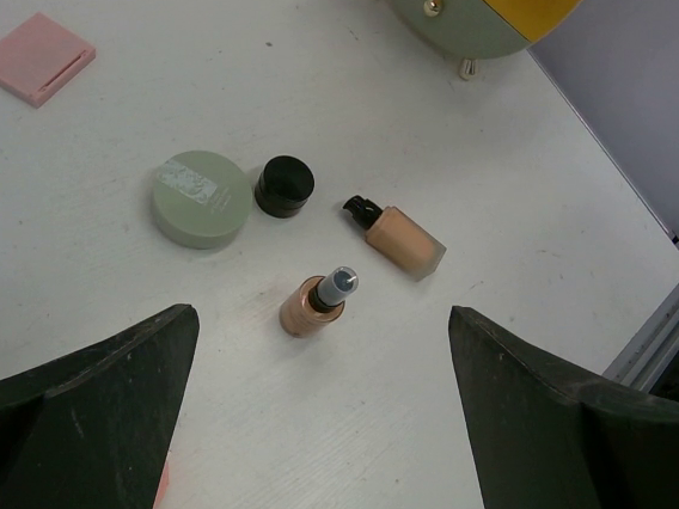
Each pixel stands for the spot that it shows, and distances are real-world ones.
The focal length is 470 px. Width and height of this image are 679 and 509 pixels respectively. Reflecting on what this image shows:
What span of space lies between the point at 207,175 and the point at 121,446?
298 mm

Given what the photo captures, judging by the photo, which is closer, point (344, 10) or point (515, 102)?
point (344, 10)

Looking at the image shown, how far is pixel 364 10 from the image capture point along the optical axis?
1.869 feet

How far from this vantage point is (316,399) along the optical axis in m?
0.37

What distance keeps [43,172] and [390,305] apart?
0.985 ft

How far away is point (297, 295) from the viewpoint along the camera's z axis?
34.5cm

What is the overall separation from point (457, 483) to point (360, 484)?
89 millimetres

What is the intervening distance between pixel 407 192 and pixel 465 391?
371 mm

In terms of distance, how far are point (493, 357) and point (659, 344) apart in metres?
0.57

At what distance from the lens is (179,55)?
17.36 inches

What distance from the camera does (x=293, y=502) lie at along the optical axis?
33.2 cm

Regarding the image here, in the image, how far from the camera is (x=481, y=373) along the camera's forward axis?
116 millimetres

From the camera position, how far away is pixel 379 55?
0.55 m

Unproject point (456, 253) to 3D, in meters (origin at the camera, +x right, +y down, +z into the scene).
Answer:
(0.119, -0.001, 0.480)

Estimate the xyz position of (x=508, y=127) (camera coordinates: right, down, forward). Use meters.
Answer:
(0.214, -0.161, 0.594)

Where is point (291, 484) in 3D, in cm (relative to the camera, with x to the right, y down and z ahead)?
(-3.5, 16.7, 33.6)

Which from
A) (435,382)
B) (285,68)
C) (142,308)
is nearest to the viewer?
(142,308)

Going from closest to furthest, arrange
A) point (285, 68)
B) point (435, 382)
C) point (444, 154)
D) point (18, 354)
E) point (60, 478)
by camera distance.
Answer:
point (60, 478) → point (18, 354) → point (435, 382) → point (285, 68) → point (444, 154)

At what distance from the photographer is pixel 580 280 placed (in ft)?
1.76

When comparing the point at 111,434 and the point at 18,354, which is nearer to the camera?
the point at 111,434

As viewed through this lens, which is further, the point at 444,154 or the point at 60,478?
the point at 444,154

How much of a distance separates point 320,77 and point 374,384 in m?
0.32

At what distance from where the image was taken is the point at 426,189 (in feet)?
1.63
